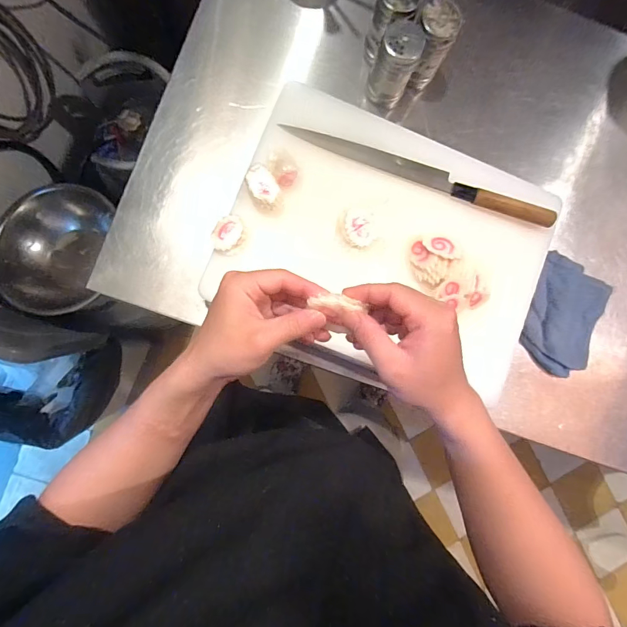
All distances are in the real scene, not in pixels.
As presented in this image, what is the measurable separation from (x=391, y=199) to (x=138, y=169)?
32.9 centimetres

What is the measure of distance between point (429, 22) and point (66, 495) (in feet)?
2.007

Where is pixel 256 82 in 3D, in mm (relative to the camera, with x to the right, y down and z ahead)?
(-79, -318, 506)

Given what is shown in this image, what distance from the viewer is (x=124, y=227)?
47.3cm

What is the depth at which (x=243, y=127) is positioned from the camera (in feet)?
1.655

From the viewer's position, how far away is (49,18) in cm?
79.1

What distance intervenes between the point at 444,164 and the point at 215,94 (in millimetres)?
320

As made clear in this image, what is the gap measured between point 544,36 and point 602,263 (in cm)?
34.2

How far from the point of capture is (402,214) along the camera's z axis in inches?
17.82

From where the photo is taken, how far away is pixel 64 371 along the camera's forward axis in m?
0.928

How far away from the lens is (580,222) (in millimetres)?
542

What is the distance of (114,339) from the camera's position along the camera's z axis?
867mm

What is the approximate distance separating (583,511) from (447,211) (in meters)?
1.392

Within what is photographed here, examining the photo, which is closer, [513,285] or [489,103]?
[513,285]

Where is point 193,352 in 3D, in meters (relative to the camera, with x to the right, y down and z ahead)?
(-0.096, 0.031, 0.294)

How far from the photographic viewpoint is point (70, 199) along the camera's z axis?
2.316 feet

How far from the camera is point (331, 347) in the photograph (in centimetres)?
43.4

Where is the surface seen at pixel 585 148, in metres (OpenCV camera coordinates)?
(0.400, -0.242, 0.541)

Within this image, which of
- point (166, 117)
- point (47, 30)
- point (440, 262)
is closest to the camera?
point (440, 262)

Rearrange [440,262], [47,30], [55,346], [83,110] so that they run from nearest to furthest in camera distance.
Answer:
[440,262]
[55,346]
[47,30]
[83,110]

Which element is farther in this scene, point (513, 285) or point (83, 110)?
point (83, 110)

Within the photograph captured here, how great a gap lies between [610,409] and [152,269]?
2.162 ft

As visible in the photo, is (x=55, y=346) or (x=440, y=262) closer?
(x=440, y=262)
